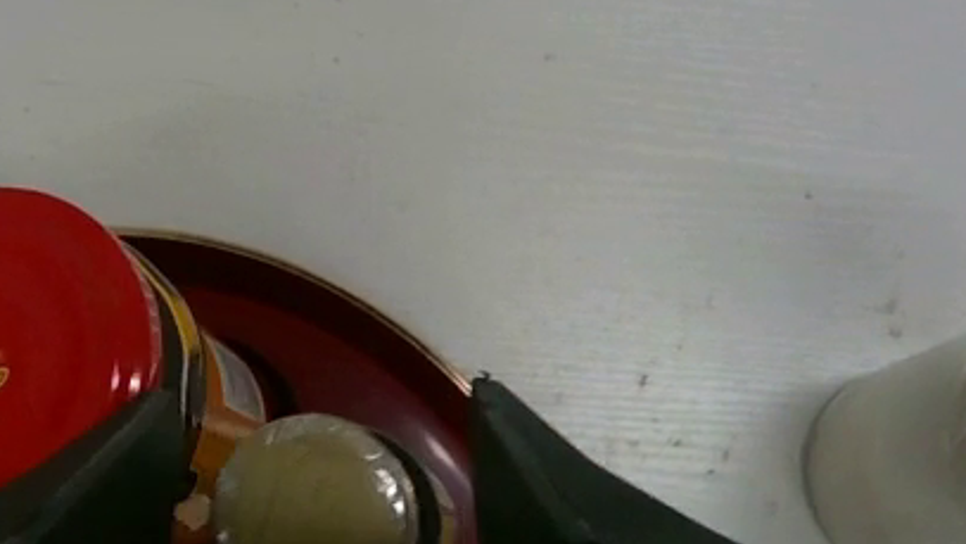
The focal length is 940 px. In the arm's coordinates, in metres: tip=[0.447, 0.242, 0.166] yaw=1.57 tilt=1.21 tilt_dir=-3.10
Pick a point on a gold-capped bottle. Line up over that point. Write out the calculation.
Gold-capped bottle: at (314, 519)
Spot straight below the gripper: (390, 502)
Error right in the picture ≈ 0.001 m
Error up in the picture ≈ -0.019 m
Picture right, in the arm's axes = (cos(yaw), sin(yaw)) = (cos(1.57), sin(1.57)) = (0.001, 1.000)
Picture up, in the arm's axes = (-sin(yaw), cos(yaw)) = (-1.000, 0.001)
Move = error right × picture right + error up × picture up = 0.001 × (0.001, 1.000) + (-0.019) × (-1.000, 0.001) = (0.019, 0.001) m
New position = tip + move = (0.447, 0.242) + (0.019, 0.001) = (0.466, 0.243) m
Distance to move = √(0.019² + 0.001²) = 0.019 m
Already lined up (within 0.02 m)? 0.019 < 0.02, so yes
